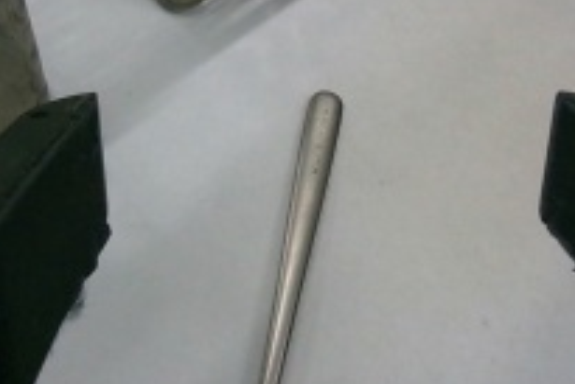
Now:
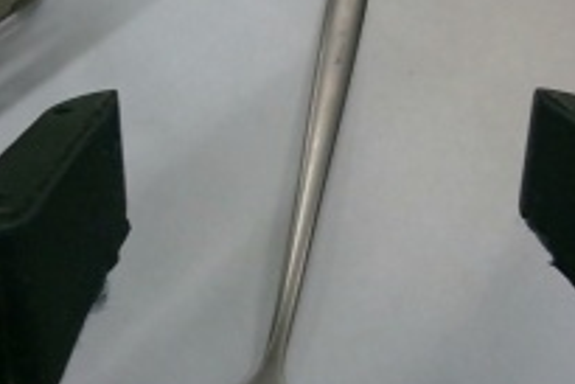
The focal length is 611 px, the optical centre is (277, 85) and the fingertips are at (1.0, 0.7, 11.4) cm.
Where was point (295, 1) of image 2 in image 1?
[276, 118]
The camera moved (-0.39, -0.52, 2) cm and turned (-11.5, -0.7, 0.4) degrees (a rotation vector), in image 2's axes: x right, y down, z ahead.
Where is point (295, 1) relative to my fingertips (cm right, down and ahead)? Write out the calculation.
Same point in image 1: (276, 118)
Lens distortion: small
Without the rotation = (276, 118) rotated by (11.5, 0.7, -0.4) degrees = (283, -5)
Disparity in x = 283 − 295 = -12 px
Pixels from centre = 283 − 277 = 6 px
Depth = (focal length × move right − pixels from centre × move ahead) / disparity = (611 × (-0.39) − 6 × 2) / (-12) = (-238.29 − 12) / (-12) = -250.29 / (-12) = 20.9 cm
Right of the camera = (x − centre x) × depth / focal length = (295 − 277) × 20.9 / 611 = 0.6 cm
Down from the camera = (y − centre y) × depth / focal length = (1 − 85) × 20.9 / 611 = -2.9 cm
From the fingertips = (right, down, depth) − fingertips = (0.6, -2.9, 20.9) − (1.0, 0.7, 11.4) = (-0.4, -3.6, 9.5) cm
Would closing now pinch that exact spot? no
